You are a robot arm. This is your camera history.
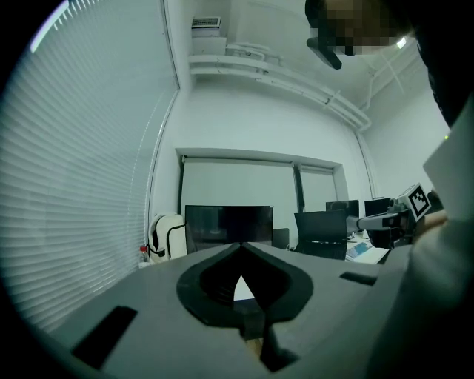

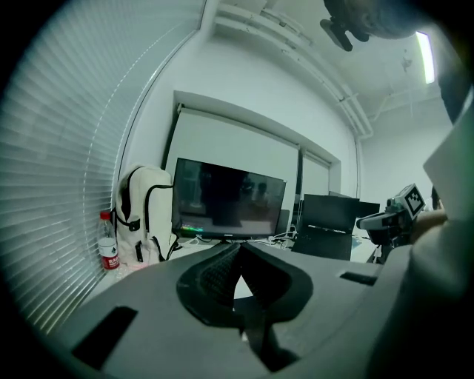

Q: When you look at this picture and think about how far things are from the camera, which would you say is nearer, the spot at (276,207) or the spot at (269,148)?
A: Going with the spot at (276,207).
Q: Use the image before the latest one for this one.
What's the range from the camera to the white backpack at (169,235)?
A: Roughly 542 mm.
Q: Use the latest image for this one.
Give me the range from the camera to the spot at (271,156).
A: I'd estimate 1071 mm.
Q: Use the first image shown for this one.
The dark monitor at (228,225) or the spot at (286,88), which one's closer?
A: The dark monitor at (228,225) is closest.
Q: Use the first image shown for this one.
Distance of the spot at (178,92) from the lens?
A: That's 859 mm.
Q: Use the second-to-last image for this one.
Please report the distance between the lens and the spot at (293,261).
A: Roughly 62 mm from the viewpoint.
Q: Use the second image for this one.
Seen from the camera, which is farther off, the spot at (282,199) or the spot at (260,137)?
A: The more distant is the spot at (260,137).
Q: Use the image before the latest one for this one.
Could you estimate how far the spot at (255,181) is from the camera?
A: Close to 1216 mm.
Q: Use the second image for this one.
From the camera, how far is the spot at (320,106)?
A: It's 1242 mm away.
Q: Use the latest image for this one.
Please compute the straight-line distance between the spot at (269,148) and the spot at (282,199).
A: Close to 615 mm.
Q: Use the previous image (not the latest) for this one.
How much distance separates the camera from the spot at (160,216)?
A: Estimated at 591 mm.
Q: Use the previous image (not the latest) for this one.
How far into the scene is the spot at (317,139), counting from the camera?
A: 1338 mm from the camera.
